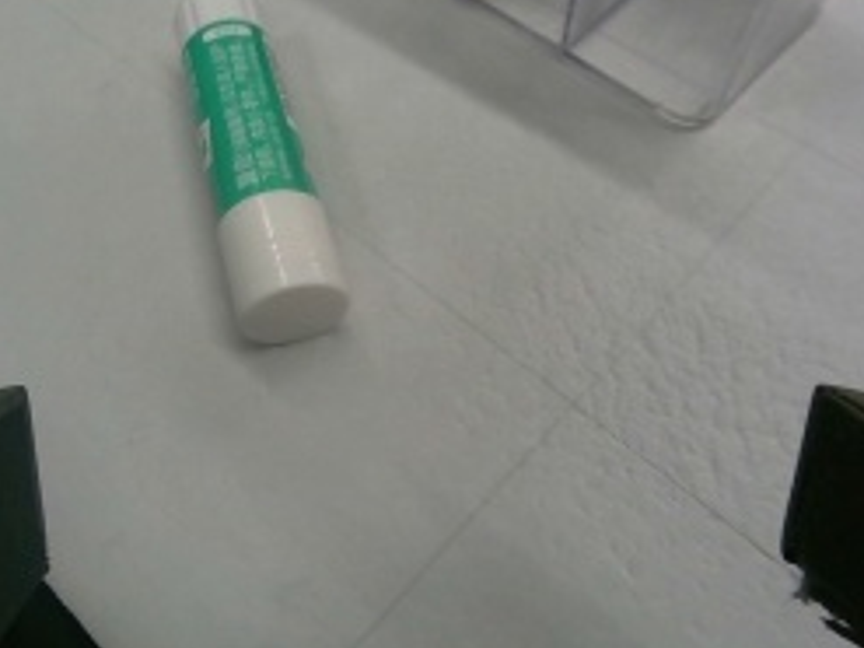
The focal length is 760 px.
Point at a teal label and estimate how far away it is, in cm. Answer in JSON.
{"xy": [246, 131], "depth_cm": 17.9}
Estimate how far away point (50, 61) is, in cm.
23.0
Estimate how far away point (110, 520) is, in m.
0.17
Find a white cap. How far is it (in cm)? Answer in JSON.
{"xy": [215, 1], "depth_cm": 19.7}
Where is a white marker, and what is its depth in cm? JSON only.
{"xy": [288, 292], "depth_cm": 16.3}
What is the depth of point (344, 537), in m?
0.17
